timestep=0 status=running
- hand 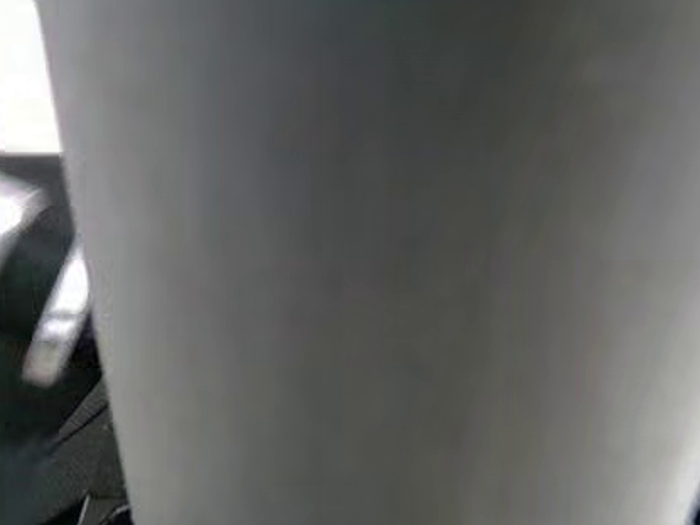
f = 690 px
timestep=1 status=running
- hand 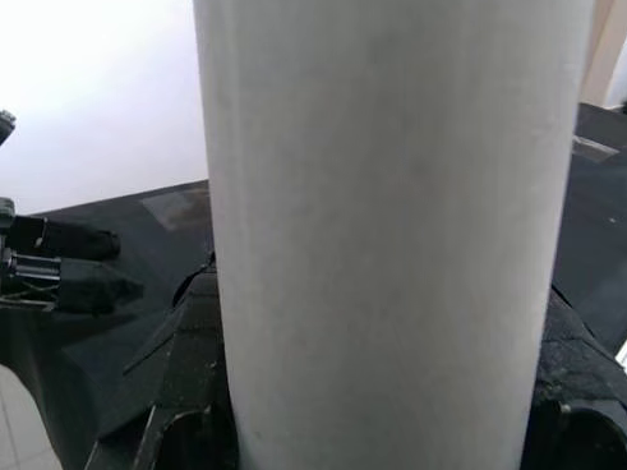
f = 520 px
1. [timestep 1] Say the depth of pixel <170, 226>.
396 mm.
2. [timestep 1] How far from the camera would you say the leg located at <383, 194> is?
49 mm.
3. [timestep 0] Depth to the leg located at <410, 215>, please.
43 mm.
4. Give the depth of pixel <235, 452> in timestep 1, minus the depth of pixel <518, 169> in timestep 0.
21 mm.
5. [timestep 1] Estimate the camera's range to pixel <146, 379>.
64 mm.
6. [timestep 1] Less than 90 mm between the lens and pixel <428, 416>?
Yep.
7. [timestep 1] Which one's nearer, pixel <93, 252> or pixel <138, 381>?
Pixel <138, 381>.
